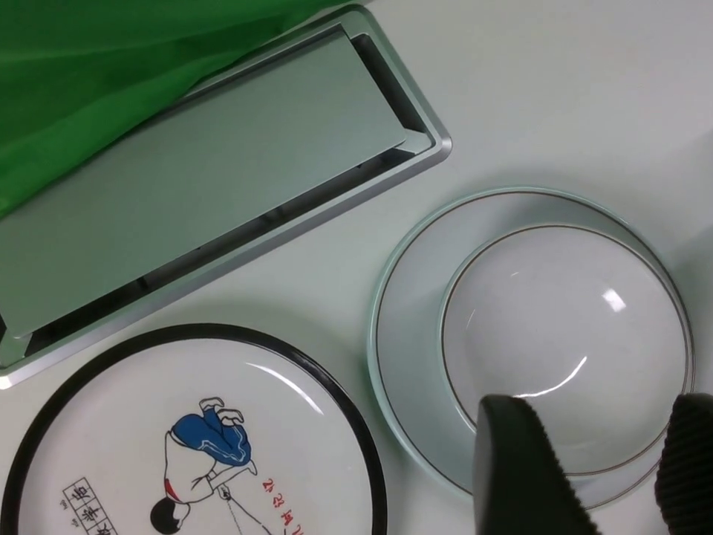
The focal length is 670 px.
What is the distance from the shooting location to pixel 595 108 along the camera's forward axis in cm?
42.3

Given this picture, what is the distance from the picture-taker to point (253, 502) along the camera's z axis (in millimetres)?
344

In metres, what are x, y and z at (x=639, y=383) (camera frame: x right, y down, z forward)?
(0.148, 0.061, 0.356)

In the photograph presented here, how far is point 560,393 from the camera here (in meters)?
0.367

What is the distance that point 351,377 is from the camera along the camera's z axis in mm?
370

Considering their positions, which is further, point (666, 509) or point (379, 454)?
point (379, 454)

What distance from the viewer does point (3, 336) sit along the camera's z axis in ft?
1.172

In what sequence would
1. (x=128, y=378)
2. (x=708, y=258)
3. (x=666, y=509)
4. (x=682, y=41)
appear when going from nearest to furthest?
1. (x=666, y=509)
2. (x=128, y=378)
3. (x=708, y=258)
4. (x=682, y=41)

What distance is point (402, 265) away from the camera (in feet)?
1.209

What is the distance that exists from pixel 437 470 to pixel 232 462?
0.348ft

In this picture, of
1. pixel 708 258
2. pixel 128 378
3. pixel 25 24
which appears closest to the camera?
pixel 25 24

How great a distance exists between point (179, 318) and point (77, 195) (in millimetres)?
91

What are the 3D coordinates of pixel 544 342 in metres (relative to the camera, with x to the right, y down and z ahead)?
(0.105, 0.042, 0.377)

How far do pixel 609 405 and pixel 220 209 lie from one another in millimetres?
238

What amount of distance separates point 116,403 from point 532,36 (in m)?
0.332

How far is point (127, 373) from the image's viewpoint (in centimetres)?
34.5

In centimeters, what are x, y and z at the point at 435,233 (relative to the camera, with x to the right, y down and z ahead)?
(4.4, -1.9, 37.5)

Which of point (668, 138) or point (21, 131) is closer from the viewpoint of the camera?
point (21, 131)

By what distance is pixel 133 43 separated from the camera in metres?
0.353

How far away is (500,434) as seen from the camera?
105mm

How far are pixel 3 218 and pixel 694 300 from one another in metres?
0.397

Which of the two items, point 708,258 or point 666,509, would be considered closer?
point 666,509

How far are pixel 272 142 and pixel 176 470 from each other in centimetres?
19.1
